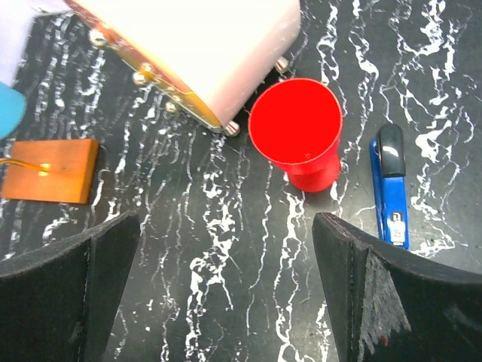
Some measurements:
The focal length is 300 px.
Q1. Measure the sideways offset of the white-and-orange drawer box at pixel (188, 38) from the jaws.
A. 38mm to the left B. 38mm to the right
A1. A

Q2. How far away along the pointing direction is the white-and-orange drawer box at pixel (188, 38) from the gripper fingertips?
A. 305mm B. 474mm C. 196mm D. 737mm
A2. C

